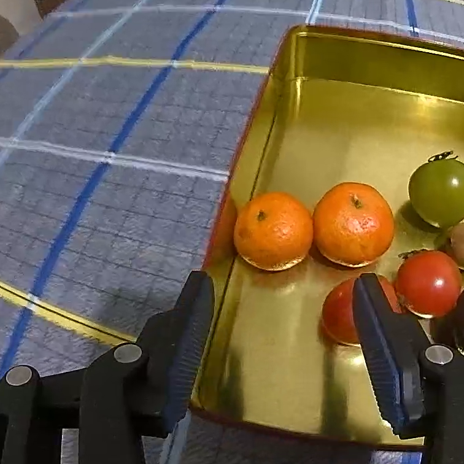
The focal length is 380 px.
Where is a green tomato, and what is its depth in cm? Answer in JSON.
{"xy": [440, 186], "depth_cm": 17.8}
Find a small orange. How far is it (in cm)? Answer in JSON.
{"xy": [274, 228], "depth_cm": 16.5}
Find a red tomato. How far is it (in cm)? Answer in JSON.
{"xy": [427, 283], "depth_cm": 15.2}
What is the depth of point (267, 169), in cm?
22.2
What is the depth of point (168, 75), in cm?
29.1
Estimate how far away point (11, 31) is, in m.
1.18
